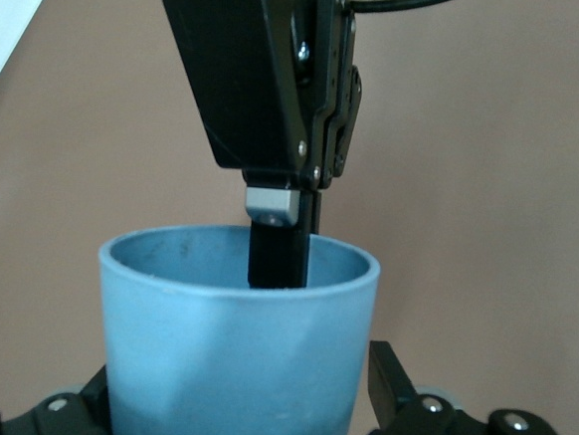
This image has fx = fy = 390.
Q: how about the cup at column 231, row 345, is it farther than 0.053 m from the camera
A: yes
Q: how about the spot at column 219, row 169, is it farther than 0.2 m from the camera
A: yes
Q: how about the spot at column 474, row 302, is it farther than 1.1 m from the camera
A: no
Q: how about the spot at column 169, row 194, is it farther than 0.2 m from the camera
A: yes
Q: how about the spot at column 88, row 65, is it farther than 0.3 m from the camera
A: yes
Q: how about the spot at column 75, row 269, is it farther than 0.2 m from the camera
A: yes
